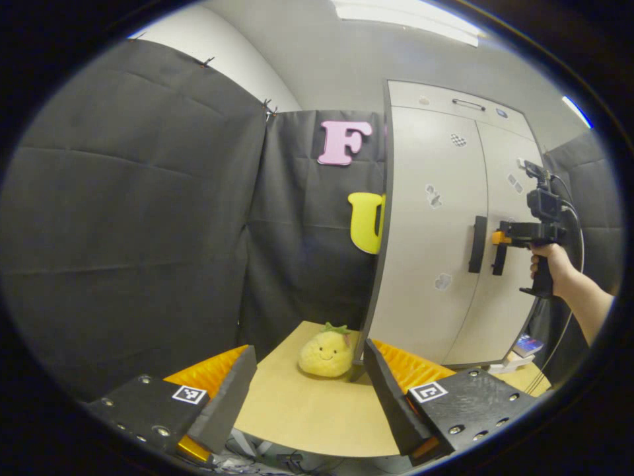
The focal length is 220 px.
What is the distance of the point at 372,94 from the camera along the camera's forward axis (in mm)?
2442

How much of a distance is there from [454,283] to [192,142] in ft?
3.776

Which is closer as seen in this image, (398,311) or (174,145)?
(398,311)

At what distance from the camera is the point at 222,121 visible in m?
0.910

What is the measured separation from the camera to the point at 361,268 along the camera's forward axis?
107.2cm

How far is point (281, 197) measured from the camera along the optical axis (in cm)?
114.5

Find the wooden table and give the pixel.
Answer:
(315,416)

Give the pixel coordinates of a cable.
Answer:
[566, 325]

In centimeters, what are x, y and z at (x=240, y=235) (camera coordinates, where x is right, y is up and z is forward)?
(-43.7, 1.6, 114.6)

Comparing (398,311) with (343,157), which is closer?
(398,311)

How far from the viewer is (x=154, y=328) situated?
577 millimetres

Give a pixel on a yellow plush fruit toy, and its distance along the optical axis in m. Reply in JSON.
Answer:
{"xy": [326, 352], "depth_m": 0.624}

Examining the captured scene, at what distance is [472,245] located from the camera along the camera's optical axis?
43.3 cm

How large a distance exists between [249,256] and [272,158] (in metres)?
0.684

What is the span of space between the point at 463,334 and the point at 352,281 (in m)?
0.690

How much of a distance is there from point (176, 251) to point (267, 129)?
41.05 inches

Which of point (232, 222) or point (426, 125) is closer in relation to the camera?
point (426, 125)

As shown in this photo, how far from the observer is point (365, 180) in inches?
42.30

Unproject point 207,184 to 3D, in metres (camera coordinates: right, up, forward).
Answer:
(-0.511, 0.285, 0.865)

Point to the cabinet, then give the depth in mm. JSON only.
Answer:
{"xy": [434, 218], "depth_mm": 465}

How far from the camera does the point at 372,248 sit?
3.340 ft
